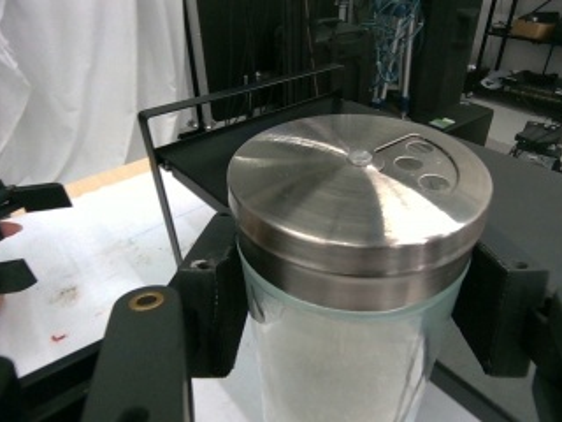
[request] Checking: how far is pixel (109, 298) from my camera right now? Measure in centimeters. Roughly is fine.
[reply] About 38 centimeters.
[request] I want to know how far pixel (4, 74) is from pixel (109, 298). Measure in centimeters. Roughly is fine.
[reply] Approximately 143 centimeters.
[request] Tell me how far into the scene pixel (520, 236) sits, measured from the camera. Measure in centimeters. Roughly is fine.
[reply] The depth is 21 centimeters.
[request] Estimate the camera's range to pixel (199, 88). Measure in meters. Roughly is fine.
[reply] It's about 1.95 meters away.
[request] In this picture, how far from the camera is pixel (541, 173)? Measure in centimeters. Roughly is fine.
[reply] I'd estimate 26 centimeters.
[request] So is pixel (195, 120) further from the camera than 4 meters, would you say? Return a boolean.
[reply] false
